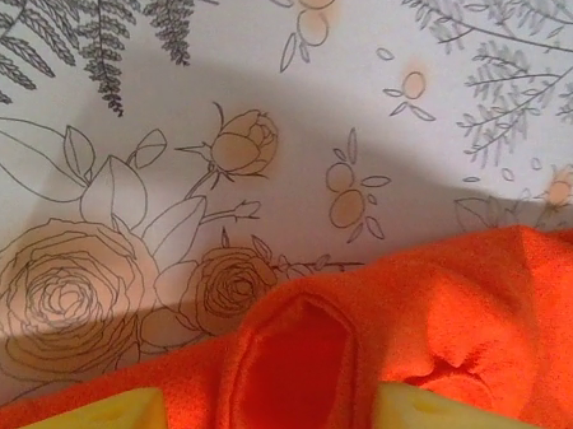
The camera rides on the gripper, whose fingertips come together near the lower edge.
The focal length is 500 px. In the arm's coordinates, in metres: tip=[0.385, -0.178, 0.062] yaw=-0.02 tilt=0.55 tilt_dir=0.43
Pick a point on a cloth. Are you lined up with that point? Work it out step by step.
Cloth: at (525, 323)
Where the gripper would land: (206, 346)
Error right in the picture ≈ 0.096 m
Error up in the picture ≈ -0.009 m (measured in the arm's xy plane; from this camera angle, the point appears above the landing spot)
Picture right, in the arm's axes = (cos(yaw), sin(yaw)) = (cos(-0.02), sin(-0.02)) = (1.000, -0.020)
Picture up, in the arm's axes = (-sin(yaw), cos(yaw)) = (0.020, 1.000)
Move = error right · picture right + error up · picture up = 0.096 · (1.000, -0.020) + (-0.009) · (0.020, 1.000) = (0.096, -0.011) m
Target = tip + move = (0.385, -0.178) + (0.096, -0.011) = (0.481, -0.189) m
Distance to move = √(0.096² + (-0.011)²) = 0.097 m
Lined up (within 0.02 m)? 0.097 ≥ 0.02, so no
